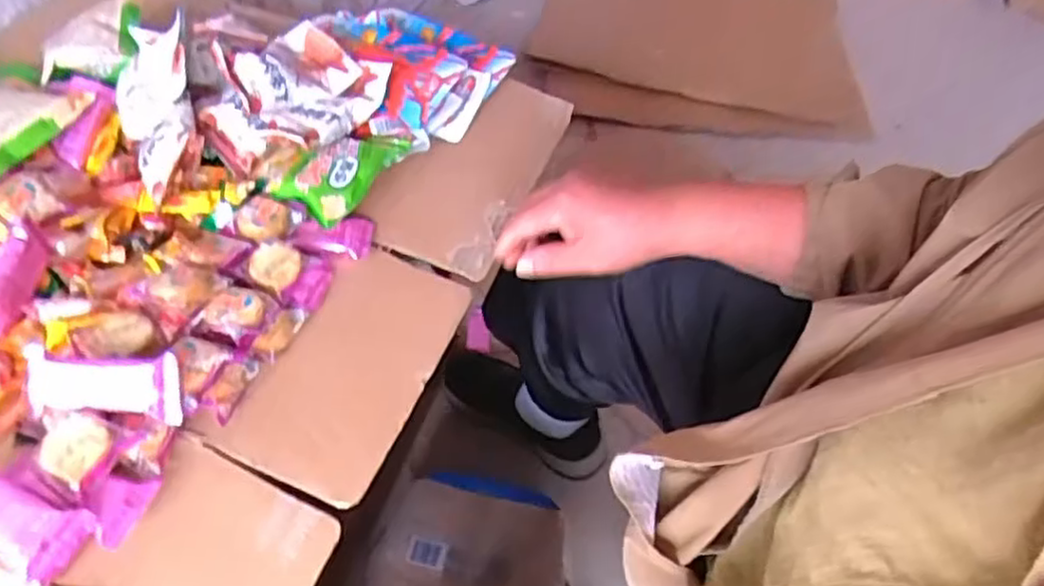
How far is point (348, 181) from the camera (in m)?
0.651
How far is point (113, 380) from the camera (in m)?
0.470
